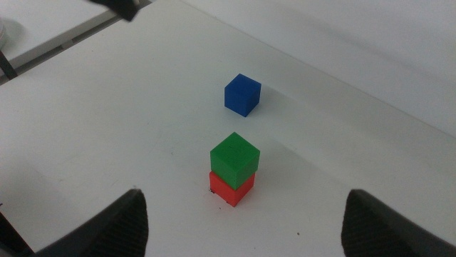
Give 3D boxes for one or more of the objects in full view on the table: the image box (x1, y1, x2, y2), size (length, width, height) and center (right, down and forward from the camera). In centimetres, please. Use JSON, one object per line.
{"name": "blue cube", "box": [224, 74, 261, 117], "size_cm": [5.5, 5.1, 5.1], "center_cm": [2.7, -5.5, 60.1]}

